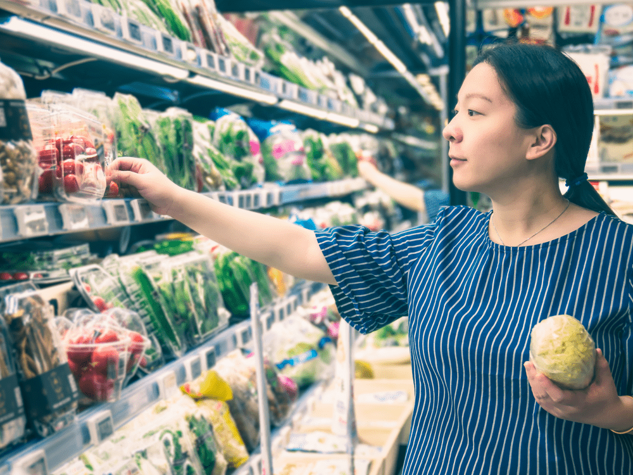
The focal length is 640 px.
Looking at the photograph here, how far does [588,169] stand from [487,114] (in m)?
2.54

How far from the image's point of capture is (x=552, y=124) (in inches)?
54.9

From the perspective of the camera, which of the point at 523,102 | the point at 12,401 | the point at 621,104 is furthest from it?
the point at 621,104

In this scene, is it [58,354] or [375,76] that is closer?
[58,354]

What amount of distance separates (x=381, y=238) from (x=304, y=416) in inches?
60.3

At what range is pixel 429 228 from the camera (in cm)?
164

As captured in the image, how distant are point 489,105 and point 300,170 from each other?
1.97 meters

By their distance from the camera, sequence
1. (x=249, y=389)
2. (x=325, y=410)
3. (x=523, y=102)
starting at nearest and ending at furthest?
(x=523, y=102) < (x=249, y=389) < (x=325, y=410)

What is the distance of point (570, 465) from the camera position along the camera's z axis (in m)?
1.32

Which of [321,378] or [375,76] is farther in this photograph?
[375,76]

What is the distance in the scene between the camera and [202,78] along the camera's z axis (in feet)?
7.70

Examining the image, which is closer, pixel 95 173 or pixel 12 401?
pixel 12 401

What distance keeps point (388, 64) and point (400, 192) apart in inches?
108

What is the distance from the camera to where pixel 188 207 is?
5.10 ft

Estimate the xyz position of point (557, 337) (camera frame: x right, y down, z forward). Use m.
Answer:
(0.44, 0.18, 1.19)

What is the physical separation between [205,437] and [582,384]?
129 centimetres

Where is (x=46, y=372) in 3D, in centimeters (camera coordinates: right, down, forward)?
(-54, 27, 125)

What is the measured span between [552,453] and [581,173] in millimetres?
612

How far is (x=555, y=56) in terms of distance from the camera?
1.40m

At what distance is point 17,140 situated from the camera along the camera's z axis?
119 cm

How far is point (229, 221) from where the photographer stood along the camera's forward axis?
1.59m

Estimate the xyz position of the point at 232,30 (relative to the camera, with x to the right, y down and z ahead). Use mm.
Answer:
(-366, -901, 2791)

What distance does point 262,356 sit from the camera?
6.38 ft
